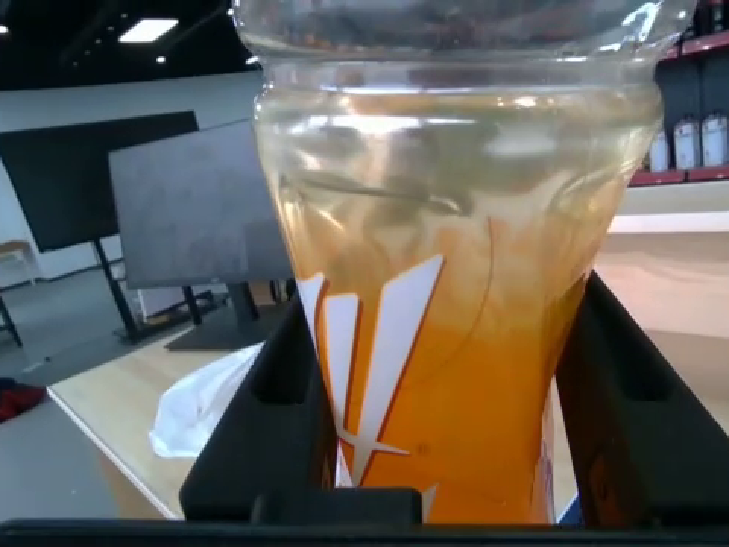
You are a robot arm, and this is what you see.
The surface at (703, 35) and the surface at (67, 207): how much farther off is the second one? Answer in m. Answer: 1.98
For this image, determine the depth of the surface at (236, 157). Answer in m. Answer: 0.81
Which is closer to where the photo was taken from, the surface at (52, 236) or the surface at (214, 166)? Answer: surface at (214, 166)
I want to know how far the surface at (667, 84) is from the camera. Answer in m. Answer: 1.84
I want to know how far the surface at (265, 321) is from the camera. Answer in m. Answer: 0.93
